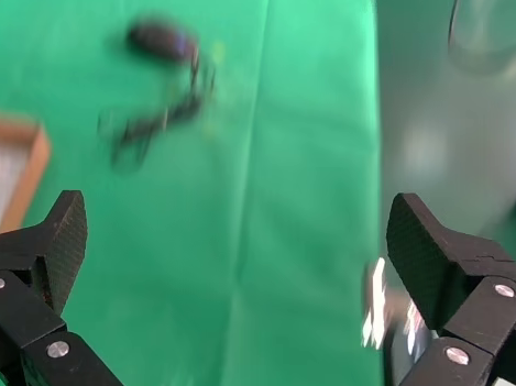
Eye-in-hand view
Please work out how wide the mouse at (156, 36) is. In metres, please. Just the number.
0.053

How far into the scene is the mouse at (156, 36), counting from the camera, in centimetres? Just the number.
63.5

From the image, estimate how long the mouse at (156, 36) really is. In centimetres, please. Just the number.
9.5

